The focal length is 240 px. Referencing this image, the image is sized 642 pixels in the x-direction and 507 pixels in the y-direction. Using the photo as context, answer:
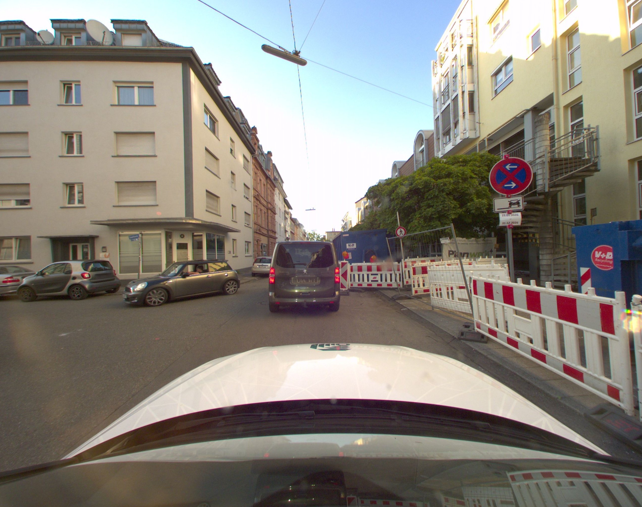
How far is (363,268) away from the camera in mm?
9976

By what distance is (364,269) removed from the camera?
32.6 feet

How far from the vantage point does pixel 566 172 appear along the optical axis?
24.8 feet

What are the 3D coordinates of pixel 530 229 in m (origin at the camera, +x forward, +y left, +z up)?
(8.29, -7.31, 0.83)

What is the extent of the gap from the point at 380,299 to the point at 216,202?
46.4 ft

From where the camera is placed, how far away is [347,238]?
11.4 metres

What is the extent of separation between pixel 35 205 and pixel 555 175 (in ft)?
77.0

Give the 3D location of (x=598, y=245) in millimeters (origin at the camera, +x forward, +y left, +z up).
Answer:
(3222, -3801, 110)

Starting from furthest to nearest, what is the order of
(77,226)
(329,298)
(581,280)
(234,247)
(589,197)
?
(234,247) → (77,226) → (589,197) → (329,298) → (581,280)

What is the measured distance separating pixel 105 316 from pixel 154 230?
27.0 feet

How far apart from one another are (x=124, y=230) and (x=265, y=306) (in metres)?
11.5

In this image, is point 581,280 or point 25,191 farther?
point 25,191

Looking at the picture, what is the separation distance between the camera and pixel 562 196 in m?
9.45

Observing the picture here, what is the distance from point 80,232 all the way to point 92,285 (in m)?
5.79

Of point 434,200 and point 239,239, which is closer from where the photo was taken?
point 434,200

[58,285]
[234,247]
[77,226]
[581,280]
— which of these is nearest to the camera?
[581,280]

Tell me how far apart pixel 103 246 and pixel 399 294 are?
611 inches

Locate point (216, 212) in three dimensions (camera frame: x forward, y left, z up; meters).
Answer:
(17.37, 7.35, 2.84)

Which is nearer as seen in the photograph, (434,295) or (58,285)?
(434,295)

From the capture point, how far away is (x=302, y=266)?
593cm

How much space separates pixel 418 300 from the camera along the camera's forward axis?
6.92 metres

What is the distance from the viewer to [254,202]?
26461mm

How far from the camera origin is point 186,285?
27.3 feet
